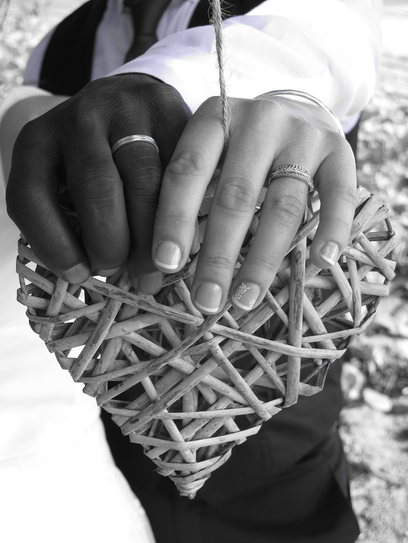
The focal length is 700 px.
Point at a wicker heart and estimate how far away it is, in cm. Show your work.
Location: (210, 345)
Endpoints: (74, 377), (386, 293)
Apparent span = sqrt((386 - 74)^2 + (377 - 293)^2) = 323 px
Real span ≈ 13.7 cm
Distance = focal length * real span / apparent span = 700 * 13.7 / 323 = 29.7 cm
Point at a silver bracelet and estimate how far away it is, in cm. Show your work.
Location: (305, 97)
Endpoints: (256, 96), (342, 126)
Apparent span = sqrt((342 - 256)^2 + (126 - 96)^2) = 91 px
Real span ≈ 4.4 cm
Distance = focal length * real span / apparent span = 700 * 4.4 / 91 = 33.8 cm
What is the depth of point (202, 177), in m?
0.276
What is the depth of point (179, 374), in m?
0.297
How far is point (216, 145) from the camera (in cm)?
28.1
